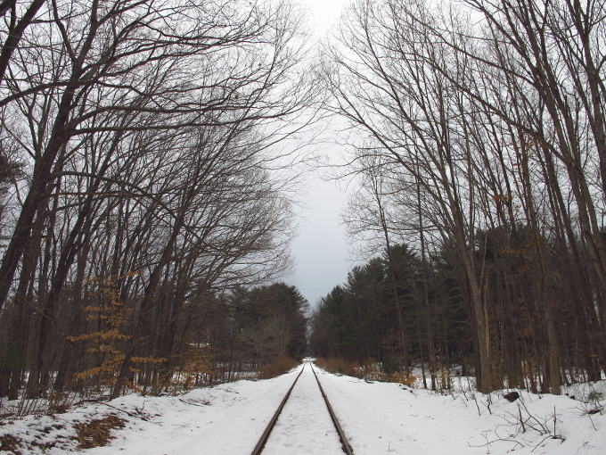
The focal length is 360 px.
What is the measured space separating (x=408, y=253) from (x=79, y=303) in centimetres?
1676

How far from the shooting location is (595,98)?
4.34 metres

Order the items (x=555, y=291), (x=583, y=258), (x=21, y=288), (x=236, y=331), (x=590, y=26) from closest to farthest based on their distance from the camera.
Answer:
(x=590, y=26), (x=21, y=288), (x=555, y=291), (x=583, y=258), (x=236, y=331)

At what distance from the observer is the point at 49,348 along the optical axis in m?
9.93

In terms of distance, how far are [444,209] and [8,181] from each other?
32.6 feet

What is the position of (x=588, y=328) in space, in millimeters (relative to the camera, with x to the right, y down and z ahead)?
(9369, 3318, 11906)

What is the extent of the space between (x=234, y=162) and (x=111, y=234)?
4.82 m

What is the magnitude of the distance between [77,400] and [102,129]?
8081 millimetres

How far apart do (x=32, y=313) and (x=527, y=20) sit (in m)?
12.5

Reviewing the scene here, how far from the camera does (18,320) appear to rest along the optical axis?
841 cm

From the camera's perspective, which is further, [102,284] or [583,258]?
[583,258]

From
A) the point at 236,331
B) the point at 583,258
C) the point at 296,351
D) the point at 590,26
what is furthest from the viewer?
the point at 296,351

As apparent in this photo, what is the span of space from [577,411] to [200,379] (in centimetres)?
1869

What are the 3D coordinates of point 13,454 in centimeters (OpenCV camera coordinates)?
(-339, 266, 425)

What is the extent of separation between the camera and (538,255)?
24.5ft

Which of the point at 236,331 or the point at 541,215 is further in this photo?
the point at 236,331

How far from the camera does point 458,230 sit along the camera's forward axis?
863 centimetres

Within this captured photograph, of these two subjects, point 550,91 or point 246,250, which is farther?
point 246,250

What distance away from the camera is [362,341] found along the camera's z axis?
4469 cm

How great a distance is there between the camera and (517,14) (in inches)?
197

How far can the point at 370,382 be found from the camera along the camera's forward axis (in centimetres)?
1758

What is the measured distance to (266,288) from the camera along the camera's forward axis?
15.6 metres

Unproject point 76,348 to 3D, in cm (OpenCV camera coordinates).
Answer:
(-539, 287, 862)
